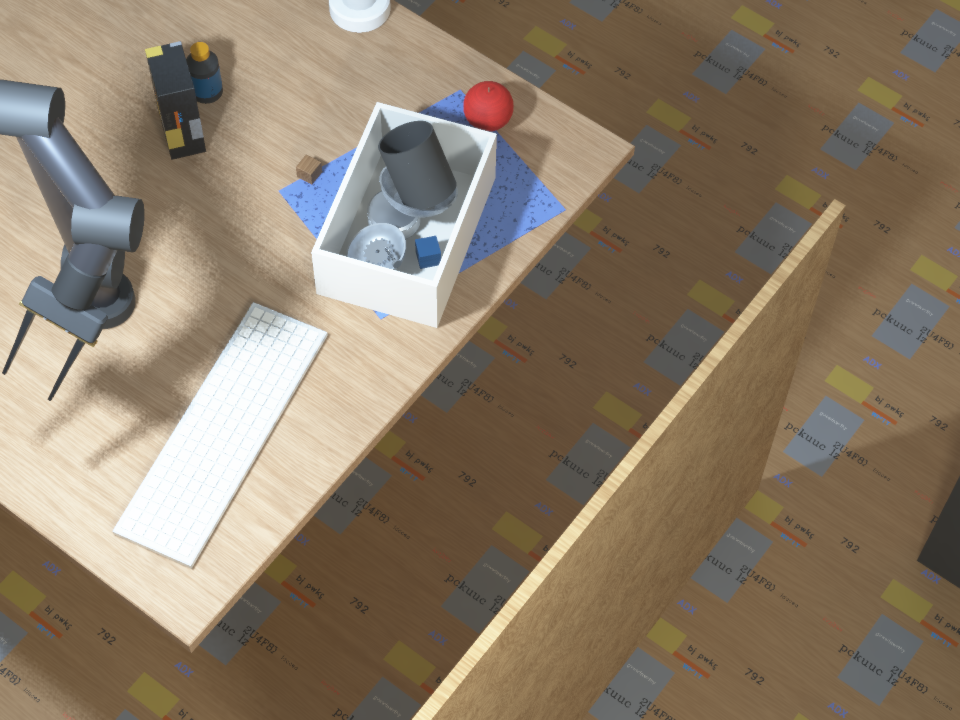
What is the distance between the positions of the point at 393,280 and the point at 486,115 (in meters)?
0.377

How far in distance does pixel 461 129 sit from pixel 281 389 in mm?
505

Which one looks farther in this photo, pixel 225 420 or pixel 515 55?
pixel 515 55

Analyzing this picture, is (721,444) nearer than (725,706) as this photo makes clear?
Yes

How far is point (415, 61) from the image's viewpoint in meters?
3.268

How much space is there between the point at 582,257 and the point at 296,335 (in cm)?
121.8

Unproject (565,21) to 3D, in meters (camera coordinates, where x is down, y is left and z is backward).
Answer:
(-0.771, -0.195, -4.396)

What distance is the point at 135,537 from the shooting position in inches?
110.57

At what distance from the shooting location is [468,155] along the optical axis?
10.180ft

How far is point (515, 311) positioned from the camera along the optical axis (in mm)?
4009

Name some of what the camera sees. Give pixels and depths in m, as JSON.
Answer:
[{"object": "cube", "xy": [309, 169], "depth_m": 3.117}, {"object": "box", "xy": [176, 100], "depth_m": 3.036}]

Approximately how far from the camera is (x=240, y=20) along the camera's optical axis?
10.856ft

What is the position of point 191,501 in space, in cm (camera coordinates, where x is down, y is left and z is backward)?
(20.8, 42.4, -283.5)

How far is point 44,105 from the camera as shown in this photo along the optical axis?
8.110ft

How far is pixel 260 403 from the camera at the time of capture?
9.573ft

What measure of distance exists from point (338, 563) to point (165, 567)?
3.096ft

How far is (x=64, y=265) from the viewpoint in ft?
8.445

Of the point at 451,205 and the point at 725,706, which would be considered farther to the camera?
the point at 725,706
